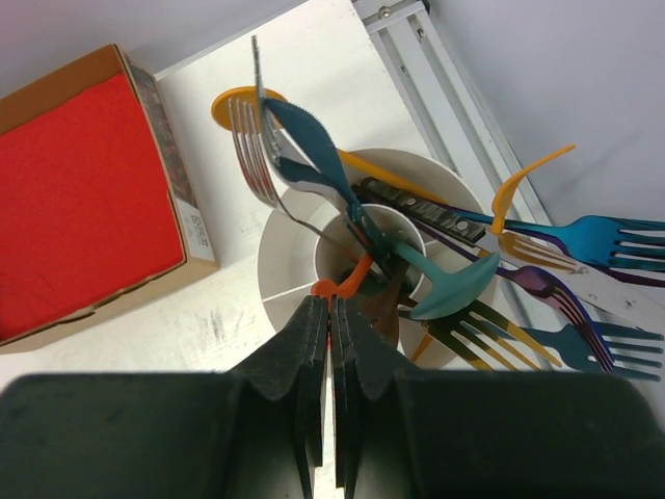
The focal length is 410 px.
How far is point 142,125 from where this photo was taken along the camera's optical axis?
36.6 cm

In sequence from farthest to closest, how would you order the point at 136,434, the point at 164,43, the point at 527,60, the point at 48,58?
the point at 164,43 > the point at 48,58 > the point at 527,60 > the point at 136,434

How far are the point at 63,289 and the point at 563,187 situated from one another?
0.430 m

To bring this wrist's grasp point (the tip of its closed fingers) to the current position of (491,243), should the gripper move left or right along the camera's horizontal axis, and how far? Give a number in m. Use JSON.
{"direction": "right", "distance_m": 0.088}

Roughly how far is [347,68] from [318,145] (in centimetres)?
22.6

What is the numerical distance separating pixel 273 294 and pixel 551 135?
236 mm

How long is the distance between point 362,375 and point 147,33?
409 mm

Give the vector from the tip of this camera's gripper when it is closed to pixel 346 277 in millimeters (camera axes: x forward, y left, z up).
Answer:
(89, -12, 2)

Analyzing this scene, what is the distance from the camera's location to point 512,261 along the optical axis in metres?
0.206

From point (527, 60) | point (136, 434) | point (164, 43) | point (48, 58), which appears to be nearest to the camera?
point (136, 434)

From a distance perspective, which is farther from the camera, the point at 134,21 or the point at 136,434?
the point at 134,21

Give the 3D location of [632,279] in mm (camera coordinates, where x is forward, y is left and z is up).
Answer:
(177, -132, -14)

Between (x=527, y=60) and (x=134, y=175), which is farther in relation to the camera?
(x=134, y=175)

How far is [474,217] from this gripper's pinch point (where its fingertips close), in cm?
11.8

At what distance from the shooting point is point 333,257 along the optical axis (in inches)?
9.38

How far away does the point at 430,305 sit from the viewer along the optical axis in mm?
174

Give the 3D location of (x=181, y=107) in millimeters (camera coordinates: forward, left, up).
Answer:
(396, 145, 137)

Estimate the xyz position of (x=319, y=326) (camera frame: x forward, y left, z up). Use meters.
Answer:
(0.108, 0.003, -0.021)

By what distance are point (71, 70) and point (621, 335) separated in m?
0.443

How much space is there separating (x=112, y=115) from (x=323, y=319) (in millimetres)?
353

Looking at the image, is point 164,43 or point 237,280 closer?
point 237,280

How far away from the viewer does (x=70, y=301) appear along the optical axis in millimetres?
356

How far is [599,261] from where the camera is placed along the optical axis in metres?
0.182

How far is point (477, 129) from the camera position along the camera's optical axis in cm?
36.3

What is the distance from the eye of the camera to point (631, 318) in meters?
0.172

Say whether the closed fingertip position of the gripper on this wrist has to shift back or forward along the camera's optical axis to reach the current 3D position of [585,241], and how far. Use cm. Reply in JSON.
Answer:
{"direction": "forward", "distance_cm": 3.8}

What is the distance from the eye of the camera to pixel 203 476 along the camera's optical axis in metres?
0.028
